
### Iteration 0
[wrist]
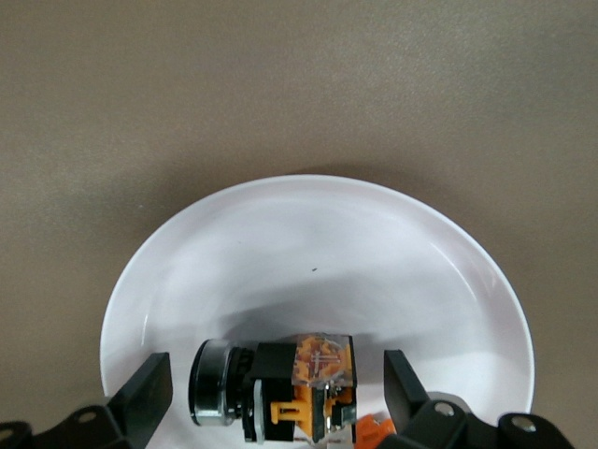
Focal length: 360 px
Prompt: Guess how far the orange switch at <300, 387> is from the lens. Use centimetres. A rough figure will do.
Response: 14

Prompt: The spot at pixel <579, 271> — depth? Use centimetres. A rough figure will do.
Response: 15


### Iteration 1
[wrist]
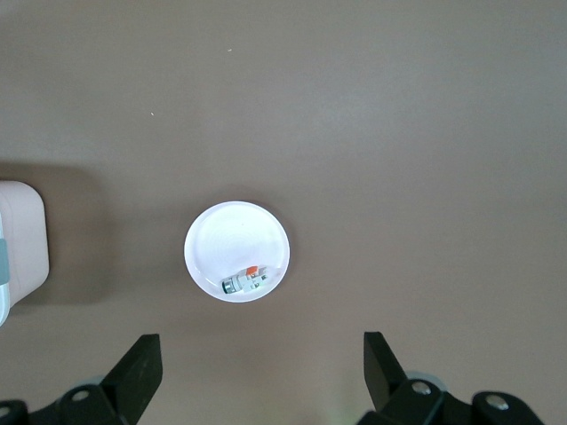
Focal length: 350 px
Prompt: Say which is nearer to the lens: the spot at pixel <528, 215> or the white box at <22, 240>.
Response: white box at <22, 240>

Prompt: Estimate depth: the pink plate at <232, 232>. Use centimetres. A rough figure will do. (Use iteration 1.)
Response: 61

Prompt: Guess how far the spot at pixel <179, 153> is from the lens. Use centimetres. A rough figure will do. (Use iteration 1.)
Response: 59

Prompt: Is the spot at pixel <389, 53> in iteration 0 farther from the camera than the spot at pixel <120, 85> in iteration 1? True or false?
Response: False

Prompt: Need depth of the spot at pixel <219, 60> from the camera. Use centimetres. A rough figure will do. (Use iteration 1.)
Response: 57

